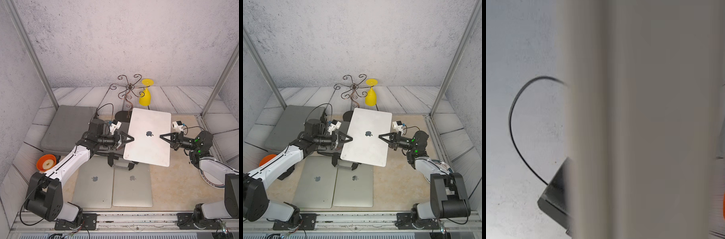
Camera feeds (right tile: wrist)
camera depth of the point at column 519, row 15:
29.6 in.
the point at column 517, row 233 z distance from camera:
28.8 in.
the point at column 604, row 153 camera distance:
2.0 in.
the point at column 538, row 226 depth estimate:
28.5 in.
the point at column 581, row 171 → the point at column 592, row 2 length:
0.9 in.
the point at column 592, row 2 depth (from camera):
1.9 in.
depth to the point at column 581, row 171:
2.0 in.
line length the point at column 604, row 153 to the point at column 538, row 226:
28.8 in.
